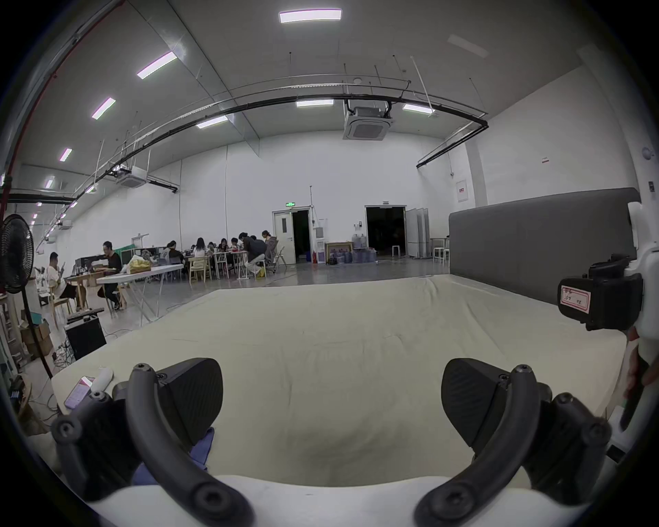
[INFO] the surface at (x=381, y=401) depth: 0.327 metres
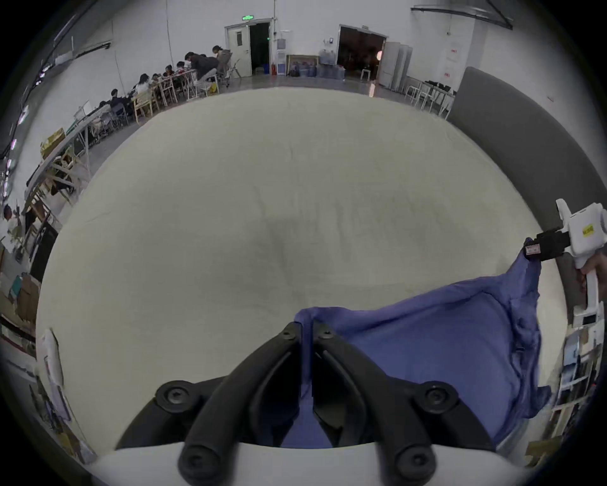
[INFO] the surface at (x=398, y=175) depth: 0.324 metres
